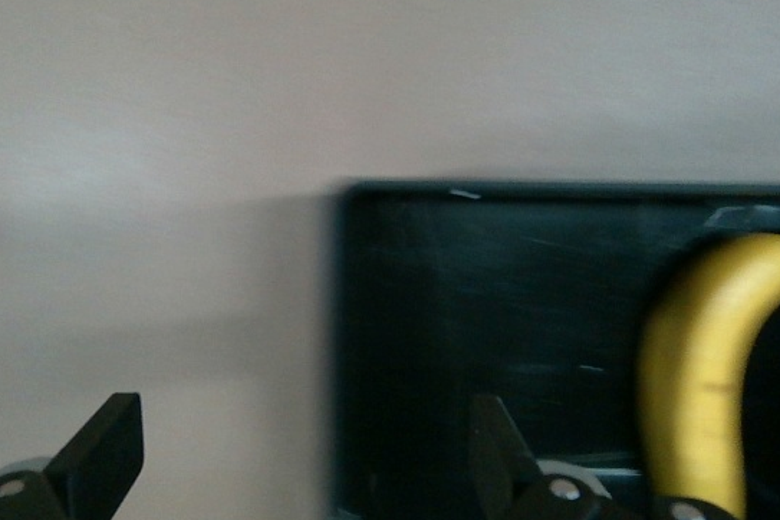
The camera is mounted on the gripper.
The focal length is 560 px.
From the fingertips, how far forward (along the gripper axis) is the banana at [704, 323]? Roughly 5.3 inches
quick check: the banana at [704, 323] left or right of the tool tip Right
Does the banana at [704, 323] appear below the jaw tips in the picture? No
